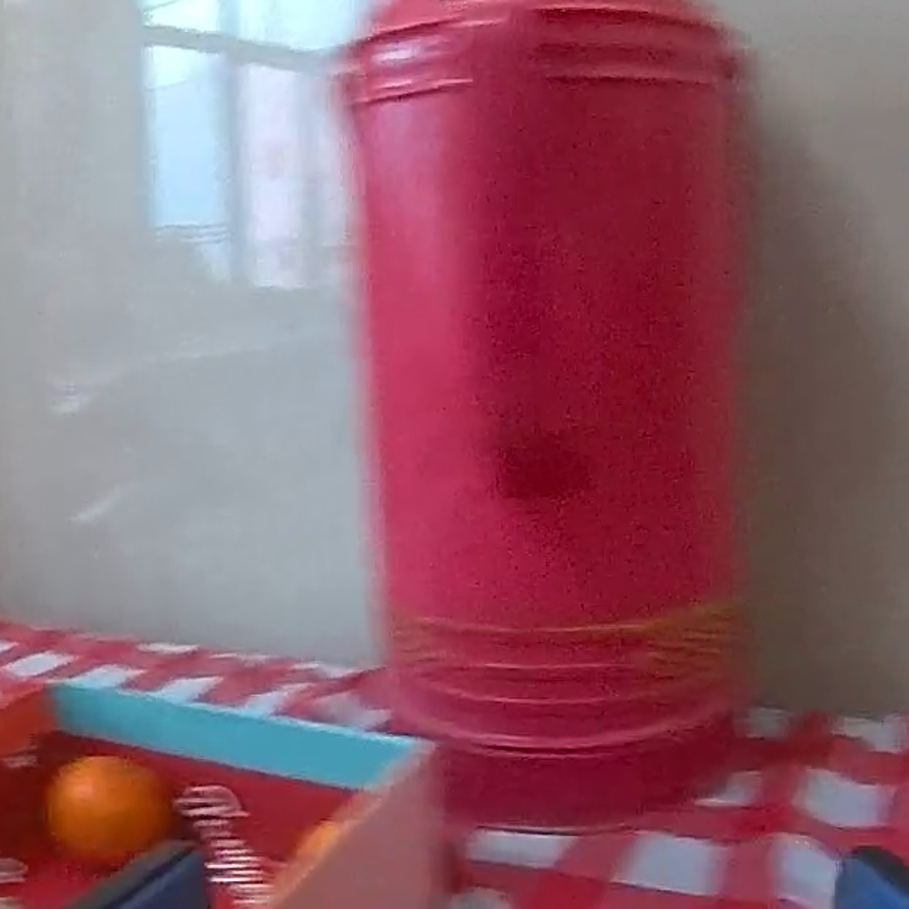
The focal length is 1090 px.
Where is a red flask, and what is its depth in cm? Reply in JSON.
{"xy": [534, 82], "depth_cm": 28.2}
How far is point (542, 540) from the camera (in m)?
0.358
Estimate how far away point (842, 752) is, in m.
0.421
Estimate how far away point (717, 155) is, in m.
0.348
